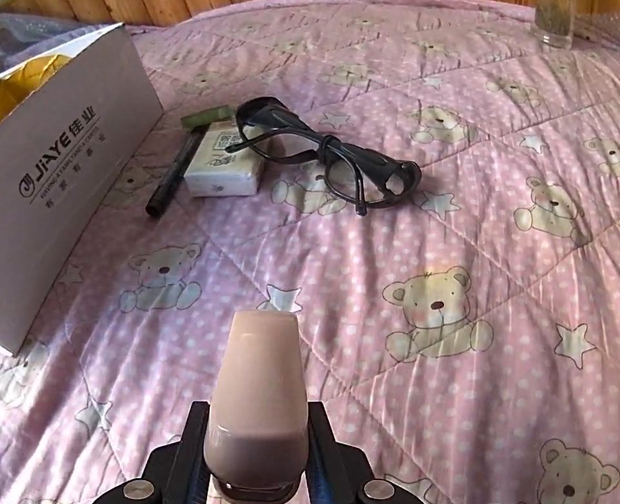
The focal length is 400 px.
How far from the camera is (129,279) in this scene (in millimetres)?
258

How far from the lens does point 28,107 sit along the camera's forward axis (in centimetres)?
22.5

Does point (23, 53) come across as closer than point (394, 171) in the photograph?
No

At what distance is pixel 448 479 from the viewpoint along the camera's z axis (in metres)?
0.155

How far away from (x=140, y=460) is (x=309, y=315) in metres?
0.123

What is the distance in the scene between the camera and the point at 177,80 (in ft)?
1.529

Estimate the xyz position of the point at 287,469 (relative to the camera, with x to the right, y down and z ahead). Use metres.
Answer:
(-0.004, 0.050, 0.082)

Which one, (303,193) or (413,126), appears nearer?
(303,193)

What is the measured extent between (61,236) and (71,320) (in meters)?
0.077

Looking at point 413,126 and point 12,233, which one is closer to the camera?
point 12,233

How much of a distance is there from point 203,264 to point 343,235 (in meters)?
0.093

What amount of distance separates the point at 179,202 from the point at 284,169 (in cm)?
8.6

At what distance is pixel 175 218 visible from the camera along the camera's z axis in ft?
0.954

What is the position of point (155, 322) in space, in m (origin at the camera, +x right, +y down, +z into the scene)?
(-0.096, 0.043, 0.231)

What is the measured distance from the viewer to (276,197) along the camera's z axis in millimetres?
286

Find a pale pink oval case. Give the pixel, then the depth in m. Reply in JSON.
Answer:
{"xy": [258, 380], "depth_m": 0.094}

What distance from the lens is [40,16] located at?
62.1 cm

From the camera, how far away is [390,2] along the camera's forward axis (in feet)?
1.854
